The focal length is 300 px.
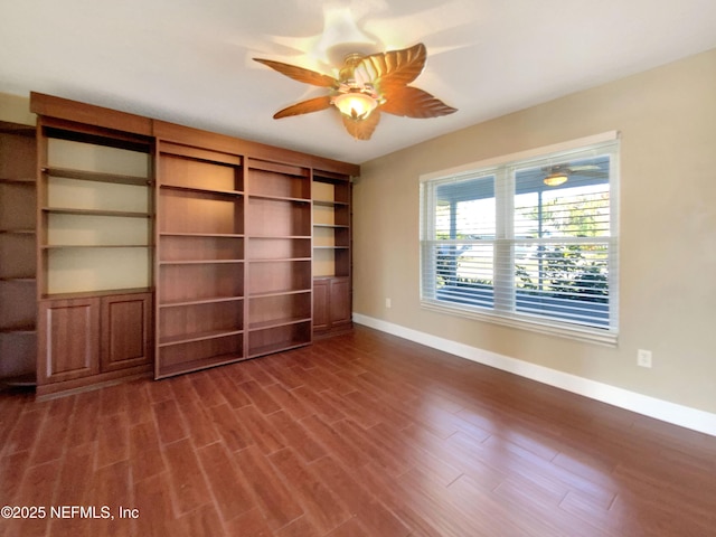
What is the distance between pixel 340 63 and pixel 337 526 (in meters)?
2.59

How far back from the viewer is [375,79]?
1.86 metres

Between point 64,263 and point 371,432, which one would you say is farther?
point 64,263

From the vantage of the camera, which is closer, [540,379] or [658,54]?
[658,54]

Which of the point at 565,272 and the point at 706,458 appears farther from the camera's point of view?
the point at 565,272

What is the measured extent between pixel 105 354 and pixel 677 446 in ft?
13.9

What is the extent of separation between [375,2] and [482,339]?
2.90 m

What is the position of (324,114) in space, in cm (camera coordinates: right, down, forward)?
(-31, -145, 287)

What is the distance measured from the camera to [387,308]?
424 centimetres

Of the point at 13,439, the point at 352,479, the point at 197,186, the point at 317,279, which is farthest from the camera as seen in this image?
the point at 317,279

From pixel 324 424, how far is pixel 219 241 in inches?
89.8

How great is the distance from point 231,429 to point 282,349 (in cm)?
150

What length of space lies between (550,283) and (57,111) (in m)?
4.25

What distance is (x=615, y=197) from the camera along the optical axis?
7.59ft

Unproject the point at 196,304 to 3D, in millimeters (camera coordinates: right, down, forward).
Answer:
(-1693, 381, 3180)

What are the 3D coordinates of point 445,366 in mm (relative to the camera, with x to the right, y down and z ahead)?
(892, 994, 3082)

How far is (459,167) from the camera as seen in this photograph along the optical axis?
10.7 feet

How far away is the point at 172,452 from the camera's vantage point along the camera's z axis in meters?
1.78

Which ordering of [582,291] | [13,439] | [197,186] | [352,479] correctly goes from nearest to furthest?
[352,479] → [13,439] → [582,291] → [197,186]

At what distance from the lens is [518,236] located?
2881 millimetres

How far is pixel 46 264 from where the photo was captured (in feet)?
8.59

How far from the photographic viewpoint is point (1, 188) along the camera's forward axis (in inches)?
98.9

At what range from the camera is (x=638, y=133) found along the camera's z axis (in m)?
2.19
